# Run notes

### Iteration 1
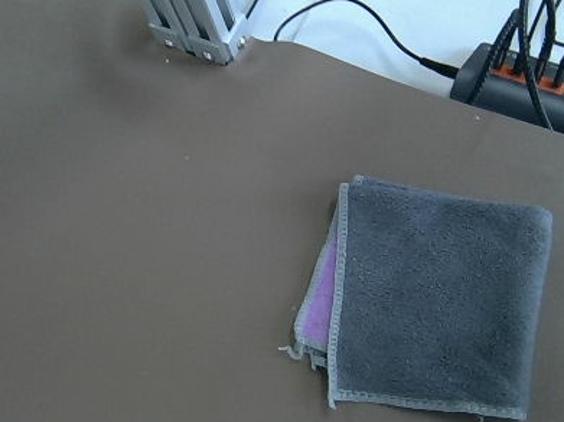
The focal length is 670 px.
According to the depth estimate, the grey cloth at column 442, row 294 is 38.7 centimeters from the camera.
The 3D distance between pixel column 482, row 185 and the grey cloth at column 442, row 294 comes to 7.5 centimeters.
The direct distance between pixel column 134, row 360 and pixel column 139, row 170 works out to 13.3 centimeters.

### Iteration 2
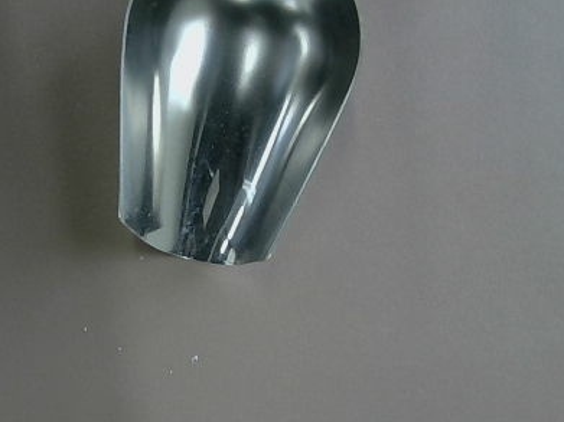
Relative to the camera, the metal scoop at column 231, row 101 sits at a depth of 28.6 centimeters.
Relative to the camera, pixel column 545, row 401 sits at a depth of 32.6 centimeters.
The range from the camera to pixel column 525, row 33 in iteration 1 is 46.2 centimeters.
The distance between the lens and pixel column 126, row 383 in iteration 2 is 31.0 centimeters.

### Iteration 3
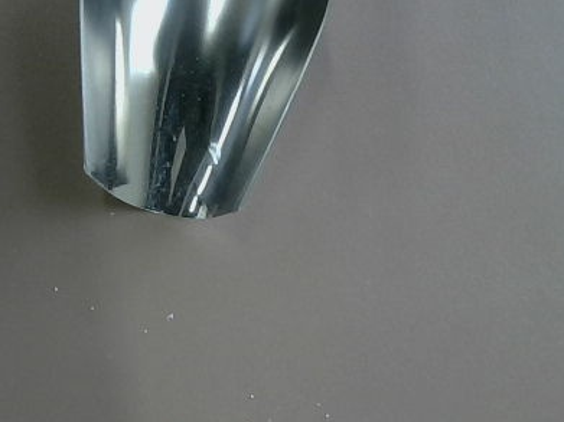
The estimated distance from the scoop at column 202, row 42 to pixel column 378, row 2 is 8.3 centimeters.
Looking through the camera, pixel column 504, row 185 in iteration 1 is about 41.2 centimeters away.
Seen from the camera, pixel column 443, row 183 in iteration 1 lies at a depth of 41.9 centimeters.
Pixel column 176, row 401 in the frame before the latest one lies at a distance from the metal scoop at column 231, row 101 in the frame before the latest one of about 14.3 centimeters.
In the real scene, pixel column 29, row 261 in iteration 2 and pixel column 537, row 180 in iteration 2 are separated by 24.0 centimeters, point to point.
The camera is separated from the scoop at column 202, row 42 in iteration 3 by 27.2 centimeters.
